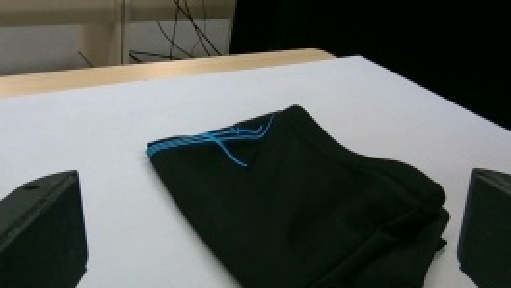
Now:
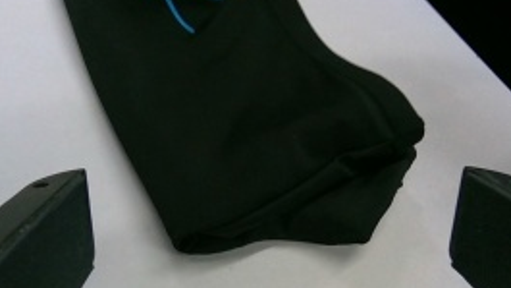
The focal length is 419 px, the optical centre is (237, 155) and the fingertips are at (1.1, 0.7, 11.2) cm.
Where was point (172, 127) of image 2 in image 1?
[247, 233]
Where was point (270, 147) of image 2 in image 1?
[322, 230]
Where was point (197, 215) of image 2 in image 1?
out of view
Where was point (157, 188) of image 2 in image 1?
[246, 277]
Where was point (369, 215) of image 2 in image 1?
[417, 267]
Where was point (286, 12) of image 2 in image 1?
[311, 134]
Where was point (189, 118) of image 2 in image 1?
[258, 225]
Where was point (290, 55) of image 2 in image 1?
[321, 163]
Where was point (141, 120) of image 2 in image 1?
[225, 234]
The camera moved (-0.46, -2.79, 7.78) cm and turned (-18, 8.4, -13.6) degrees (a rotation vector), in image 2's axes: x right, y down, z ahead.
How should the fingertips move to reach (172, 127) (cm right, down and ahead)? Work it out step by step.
Same point in image 1: (247, 233)
Lens distortion: small
Corrected for the turn = (247, 233) rotated by (18, -8.4, 13.6) degrees = (183, 94)
Shift in y = 94 − 127 = -33 px
Pixels from centre = 94 − 155 = -61 px
Depth = (focal length × move down − pixels from centre × move ahead) / shift = (419 × (-2.79) − (-61) × 7.78) / (-33) = (-1169.01 − (-474.58)) / (-33) = -694.43 / (-33) = 21.0 cm
Right of the camera = (x − centre x) × depth / focal length = (172 − 237) × 21.0 / 419 = -3.3 cm
Down from the camera = (y − centre y) × depth / focal length = (127 − 155) × 21.0 / 419 = -1.4 cm
Offset = (right, down, depth) − fingertips = (-3.3, -1.4, 21.0) − (1.1, 0.7, 11.2) = (-4.4, -2.1, 9.8) cm
Between the fingers? no
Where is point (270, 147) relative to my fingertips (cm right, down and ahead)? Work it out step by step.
Same point in image 1: (322, 230)
Lens distortion: small
Corrected for the turn = (322, 230) rotated by (18, -8.4, 13.6) degrees = (255, 108)
Shift in y = 108 − 147 = -39 px
Pixels from centre = 108 − 155 = -47 px
Depth = (focal length × move down − pixels from centre × move ahead) / shift = (419 × (-2.79) − (-47) × 7.78) / (-39) = (-1169.01 − (-365.66)) / (-39) = -803.35 / (-39) = 20.6 cm
Right of the camera = (x − centre x) × depth / focal length = (270 − 237) × 20.6 / 419 = 1.6 cm
Down from the camera = (y − centre y) × depth / focal length = (147 − 155) × 20.6 / 419 = -0.4 cm
Offset = (right, down, depth) − fingertips = (1.6, -0.4, 20.6) − (1.1, 0.7, 11.2) = (0.5, -1.1, 9.4) cm
Between the fingers? no
